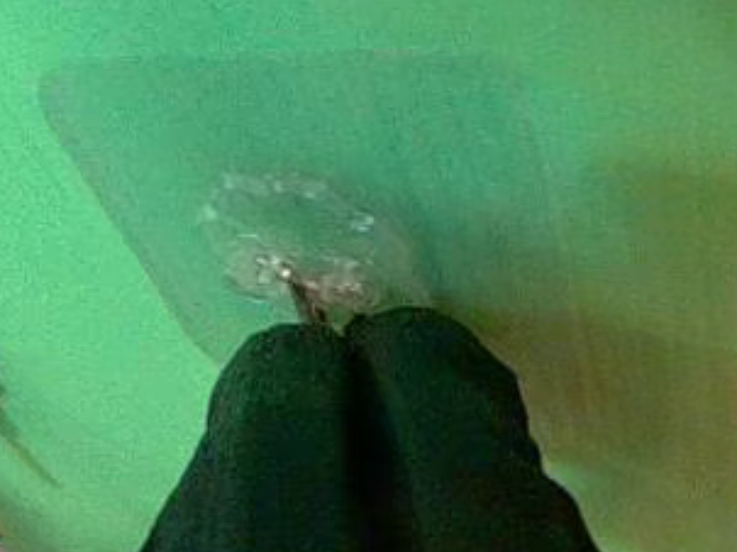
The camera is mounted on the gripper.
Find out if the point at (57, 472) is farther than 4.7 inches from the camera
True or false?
true
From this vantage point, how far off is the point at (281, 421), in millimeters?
Close to 79 millimeters.
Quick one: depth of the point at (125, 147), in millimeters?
I'd say 99 millimeters.
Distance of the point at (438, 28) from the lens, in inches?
2.8 inches, roughly.
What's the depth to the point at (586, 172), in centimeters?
Close to 7.7 centimeters.
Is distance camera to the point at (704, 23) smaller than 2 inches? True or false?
false
